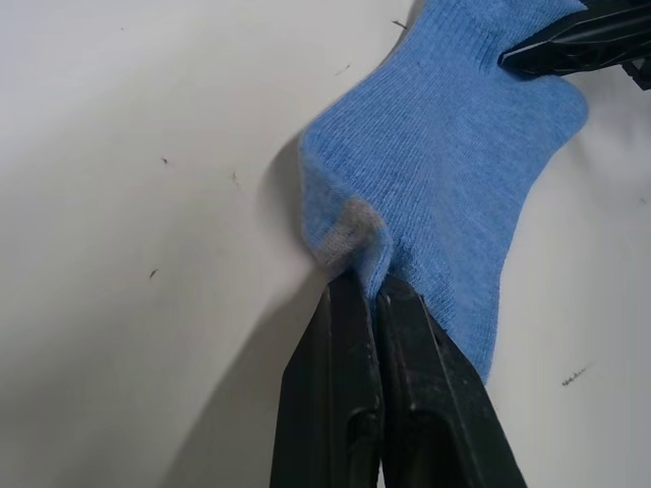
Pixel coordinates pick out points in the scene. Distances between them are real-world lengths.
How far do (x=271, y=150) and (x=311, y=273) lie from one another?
3.5 cm

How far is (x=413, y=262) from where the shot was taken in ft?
0.323

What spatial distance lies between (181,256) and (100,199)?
22mm

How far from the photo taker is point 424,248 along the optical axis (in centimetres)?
10.1

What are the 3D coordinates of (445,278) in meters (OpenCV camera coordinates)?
(0.030, 0.009, 0.102)

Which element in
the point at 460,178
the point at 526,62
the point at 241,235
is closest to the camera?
the point at 241,235

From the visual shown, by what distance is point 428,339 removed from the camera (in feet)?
0.223

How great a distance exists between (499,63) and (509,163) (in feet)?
0.159

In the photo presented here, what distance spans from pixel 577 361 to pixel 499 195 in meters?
0.059

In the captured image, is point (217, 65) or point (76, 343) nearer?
point (76, 343)

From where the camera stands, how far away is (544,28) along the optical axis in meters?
0.162

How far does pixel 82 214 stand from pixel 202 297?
0.103ft

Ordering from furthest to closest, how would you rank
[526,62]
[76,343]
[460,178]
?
[526,62] > [460,178] > [76,343]

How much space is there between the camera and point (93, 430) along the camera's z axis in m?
0.076

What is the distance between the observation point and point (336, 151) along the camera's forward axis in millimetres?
105

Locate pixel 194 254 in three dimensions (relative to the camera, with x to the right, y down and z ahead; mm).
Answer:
(-30, 3, 93)

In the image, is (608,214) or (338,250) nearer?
(338,250)

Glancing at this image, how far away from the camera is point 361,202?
94mm

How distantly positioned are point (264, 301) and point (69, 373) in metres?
0.041

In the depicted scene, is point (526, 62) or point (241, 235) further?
point (526, 62)

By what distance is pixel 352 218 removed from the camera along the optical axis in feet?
0.309

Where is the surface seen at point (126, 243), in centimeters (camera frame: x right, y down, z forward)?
(-4.4, 0.0, 8.8)

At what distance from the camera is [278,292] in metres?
0.098
